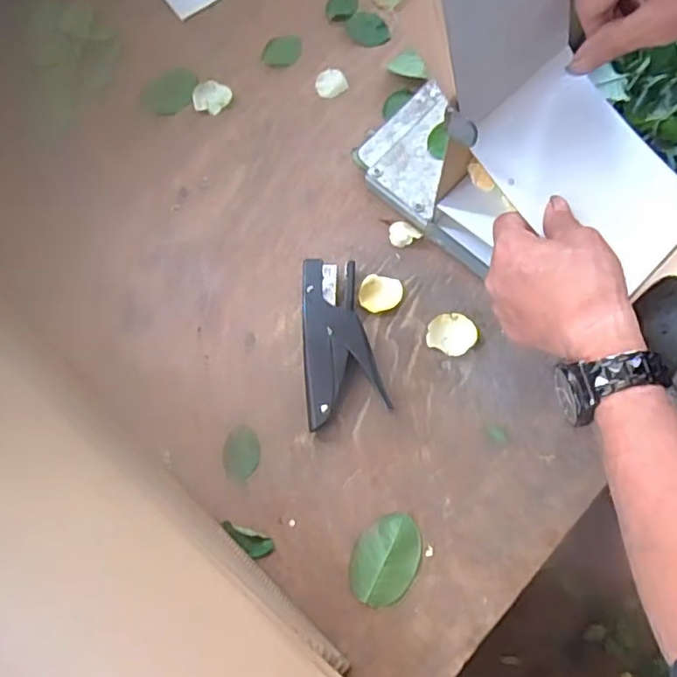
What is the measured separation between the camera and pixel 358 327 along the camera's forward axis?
1.710ft

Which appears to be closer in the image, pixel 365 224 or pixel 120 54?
pixel 365 224

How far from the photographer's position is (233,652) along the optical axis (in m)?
0.431

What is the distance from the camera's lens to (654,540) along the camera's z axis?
29.4cm

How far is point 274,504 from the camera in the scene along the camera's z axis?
50.3 centimetres

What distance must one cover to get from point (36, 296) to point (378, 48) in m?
0.426

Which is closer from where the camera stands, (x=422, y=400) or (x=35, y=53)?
(x=422, y=400)

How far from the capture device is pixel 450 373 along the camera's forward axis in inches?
20.70

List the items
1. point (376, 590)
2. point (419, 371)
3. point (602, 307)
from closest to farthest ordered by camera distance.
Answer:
point (602, 307), point (376, 590), point (419, 371)

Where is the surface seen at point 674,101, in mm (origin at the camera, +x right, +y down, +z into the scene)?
(288, -203, 499)

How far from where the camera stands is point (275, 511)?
502 millimetres

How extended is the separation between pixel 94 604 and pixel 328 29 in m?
0.588

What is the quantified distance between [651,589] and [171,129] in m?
0.575

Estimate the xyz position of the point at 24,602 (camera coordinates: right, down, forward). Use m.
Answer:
(-0.242, 0.203, 0.449)

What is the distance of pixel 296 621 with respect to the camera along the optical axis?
17.79 inches

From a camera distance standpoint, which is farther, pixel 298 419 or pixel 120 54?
pixel 120 54

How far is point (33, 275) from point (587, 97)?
512 millimetres

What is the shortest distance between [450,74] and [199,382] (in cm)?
33.2

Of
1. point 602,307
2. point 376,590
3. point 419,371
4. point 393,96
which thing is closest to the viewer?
point 602,307

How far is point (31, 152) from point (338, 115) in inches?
12.73

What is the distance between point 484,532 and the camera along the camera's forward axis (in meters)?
0.487

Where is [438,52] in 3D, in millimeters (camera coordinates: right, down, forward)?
(63, -181, 368)

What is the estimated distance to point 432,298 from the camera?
1.783ft
